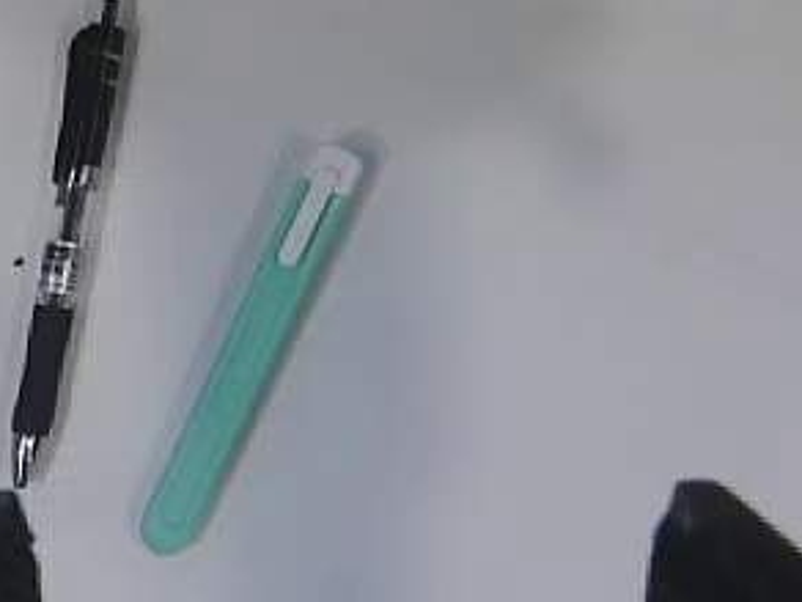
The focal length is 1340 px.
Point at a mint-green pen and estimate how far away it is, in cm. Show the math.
Position in the image: (314, 221)
Edge pixels: (159, 550), (345, 148)
Size in pixels = sqrt((345 - 159)^2 + (550 - 148)^2) = 443 px
True size ≈ 12.7 cm
Depth = focal length * true size / size in pixels = 1340 * 12.7 / 443 = 38.4 cm
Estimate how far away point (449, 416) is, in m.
0.386
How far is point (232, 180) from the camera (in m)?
0.400
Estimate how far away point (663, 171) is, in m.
0.383
